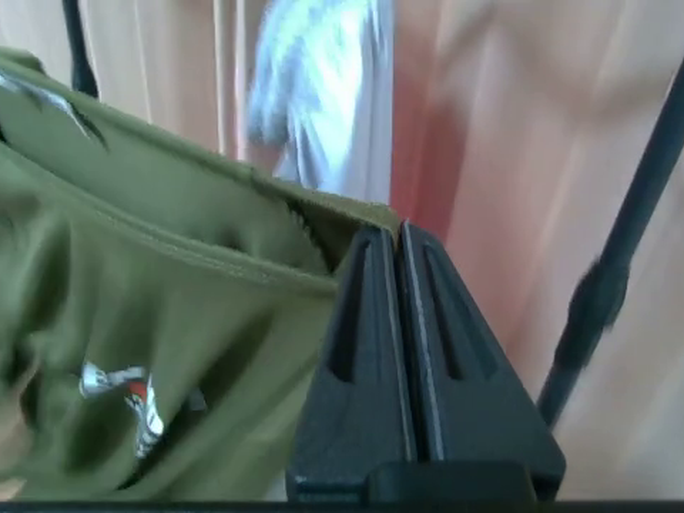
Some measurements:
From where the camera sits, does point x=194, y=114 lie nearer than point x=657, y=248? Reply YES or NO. NO.
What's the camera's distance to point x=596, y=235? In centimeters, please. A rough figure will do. Roughly 53 cm.
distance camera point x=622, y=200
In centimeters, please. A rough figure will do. Roughly 50 cm.
